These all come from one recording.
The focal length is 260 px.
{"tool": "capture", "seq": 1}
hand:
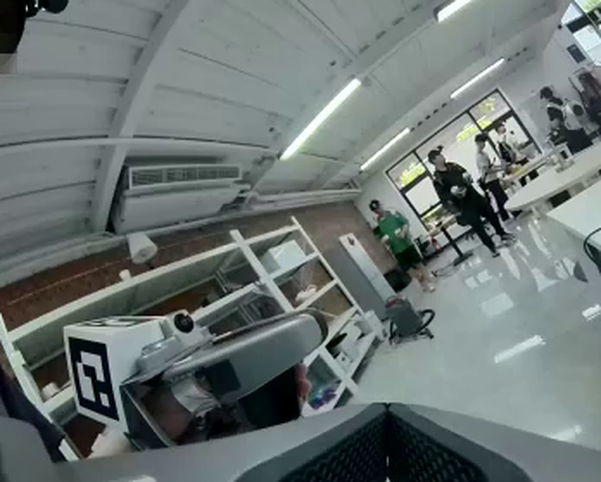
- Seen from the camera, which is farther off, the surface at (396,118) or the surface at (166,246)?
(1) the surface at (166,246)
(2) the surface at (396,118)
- (2) the surface at (396,118)
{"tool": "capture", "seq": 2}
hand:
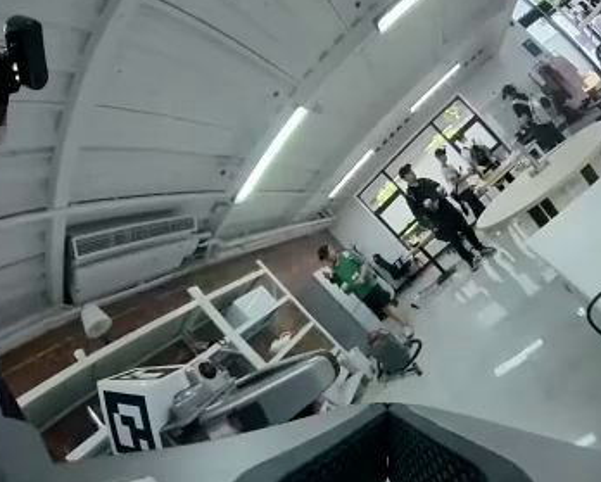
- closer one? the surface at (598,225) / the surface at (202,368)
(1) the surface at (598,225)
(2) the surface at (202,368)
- (2) the surface at (202,368)
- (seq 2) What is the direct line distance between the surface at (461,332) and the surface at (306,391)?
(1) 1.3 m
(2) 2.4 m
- (2) 2.4 m
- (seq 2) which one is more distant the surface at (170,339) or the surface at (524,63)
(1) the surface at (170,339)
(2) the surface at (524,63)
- (2) the surface at (524,63)
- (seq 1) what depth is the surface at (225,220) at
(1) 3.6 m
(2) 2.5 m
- (1) 3.6 m
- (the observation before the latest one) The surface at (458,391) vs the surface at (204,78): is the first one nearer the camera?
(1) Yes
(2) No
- (1) Yes
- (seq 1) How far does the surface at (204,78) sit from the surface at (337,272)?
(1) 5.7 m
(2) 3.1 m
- (2) 3.1 m
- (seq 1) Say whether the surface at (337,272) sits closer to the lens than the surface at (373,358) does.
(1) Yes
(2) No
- (2) No
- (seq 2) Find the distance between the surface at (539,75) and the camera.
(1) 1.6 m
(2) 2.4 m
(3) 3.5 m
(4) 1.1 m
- (3) 3.5 m
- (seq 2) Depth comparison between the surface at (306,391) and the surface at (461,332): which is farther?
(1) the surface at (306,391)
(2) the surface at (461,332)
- (2) the surface at (461,332)
